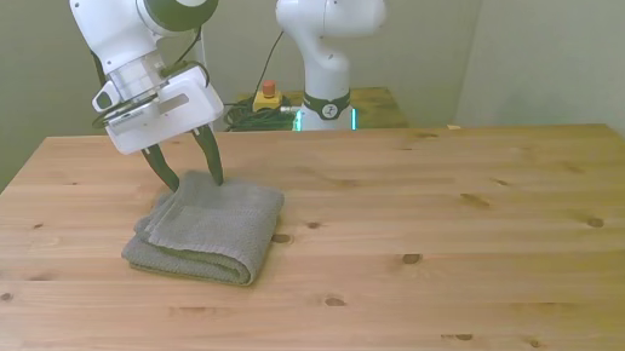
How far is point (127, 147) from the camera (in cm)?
76.8
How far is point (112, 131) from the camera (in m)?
0.761
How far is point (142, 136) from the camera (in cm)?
74.8
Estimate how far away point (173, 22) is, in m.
0.626
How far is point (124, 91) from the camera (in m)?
0.689
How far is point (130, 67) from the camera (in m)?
0.673
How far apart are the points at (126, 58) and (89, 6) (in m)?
0.083
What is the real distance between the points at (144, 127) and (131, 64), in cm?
10.6
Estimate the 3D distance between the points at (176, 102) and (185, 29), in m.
0.110
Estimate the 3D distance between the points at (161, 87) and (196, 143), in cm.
9.8
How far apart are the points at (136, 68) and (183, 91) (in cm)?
7.3
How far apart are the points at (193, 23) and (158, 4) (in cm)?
5.1
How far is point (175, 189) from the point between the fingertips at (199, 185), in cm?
4.2
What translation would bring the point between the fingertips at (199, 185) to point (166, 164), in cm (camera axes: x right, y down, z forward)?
-5.5, -3.6, 0.7
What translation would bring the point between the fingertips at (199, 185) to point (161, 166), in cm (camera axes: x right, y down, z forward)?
-6.0, -3.2, -0.5
